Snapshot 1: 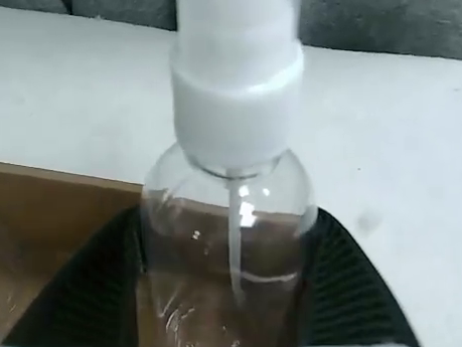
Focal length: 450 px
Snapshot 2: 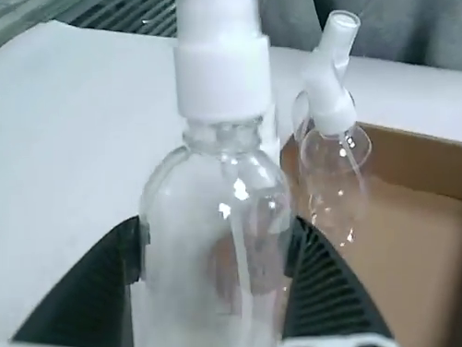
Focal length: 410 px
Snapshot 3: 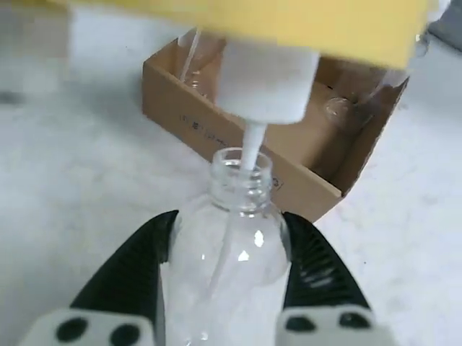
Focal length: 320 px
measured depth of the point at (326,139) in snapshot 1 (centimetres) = 23.7
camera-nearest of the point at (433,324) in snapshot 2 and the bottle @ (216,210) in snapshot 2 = bottle @ (216,210) in snapshot 2
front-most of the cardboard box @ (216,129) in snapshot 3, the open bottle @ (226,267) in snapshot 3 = open bottle
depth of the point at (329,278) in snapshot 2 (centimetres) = 10.1
